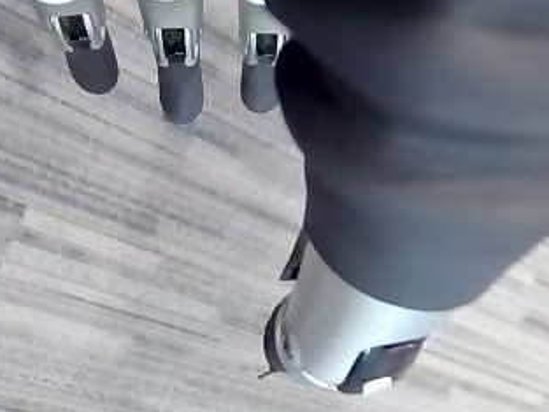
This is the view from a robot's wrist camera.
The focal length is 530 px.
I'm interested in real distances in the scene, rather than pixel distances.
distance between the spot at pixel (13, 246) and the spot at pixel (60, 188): 0.073m.
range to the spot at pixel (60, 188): 0.536m.
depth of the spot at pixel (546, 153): 0.075m.
